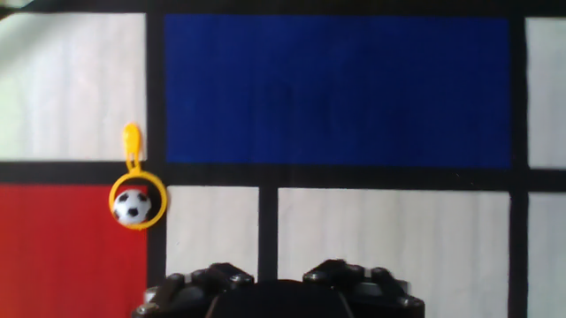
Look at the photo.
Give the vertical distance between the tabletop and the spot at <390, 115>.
Its height is 0.0 cm.
